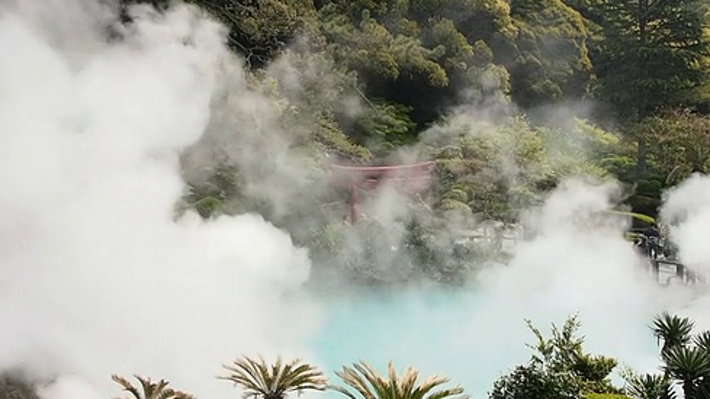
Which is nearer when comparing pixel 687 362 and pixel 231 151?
pixel 687 362

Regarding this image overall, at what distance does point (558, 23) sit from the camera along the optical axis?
82.8 feet

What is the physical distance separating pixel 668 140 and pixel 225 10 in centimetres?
1238

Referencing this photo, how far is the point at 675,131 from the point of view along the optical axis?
74.1 ft

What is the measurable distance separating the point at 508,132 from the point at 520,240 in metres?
3.15

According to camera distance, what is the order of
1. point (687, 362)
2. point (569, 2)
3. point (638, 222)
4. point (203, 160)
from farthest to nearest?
point (569, 2)
point (638, 222)
point (203, 160)
point (687, 362)

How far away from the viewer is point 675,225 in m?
20.7

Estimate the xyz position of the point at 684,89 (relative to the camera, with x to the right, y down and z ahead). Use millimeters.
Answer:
(9710, -3254, 24018)

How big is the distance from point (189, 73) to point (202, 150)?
1.63 metres

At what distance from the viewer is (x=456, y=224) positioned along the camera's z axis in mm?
19248

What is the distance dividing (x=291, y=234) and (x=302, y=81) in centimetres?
414

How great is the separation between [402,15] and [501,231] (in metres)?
7.06

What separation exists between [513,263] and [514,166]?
293cm

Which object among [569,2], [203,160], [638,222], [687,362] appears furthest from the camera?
[569,2]

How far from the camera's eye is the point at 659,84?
23.7 m

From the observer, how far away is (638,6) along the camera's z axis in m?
24.4

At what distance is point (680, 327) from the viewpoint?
8.84m

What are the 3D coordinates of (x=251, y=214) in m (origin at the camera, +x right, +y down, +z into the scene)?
(-2.19, 0.31, 17.71)

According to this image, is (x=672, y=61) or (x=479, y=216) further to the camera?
(x=672, y=61)

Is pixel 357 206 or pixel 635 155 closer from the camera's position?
pixel 357 206

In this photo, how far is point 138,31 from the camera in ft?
57.7

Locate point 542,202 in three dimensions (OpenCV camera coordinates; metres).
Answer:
(4.65, 0.07, 20.36)

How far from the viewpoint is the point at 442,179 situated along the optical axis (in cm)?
2020
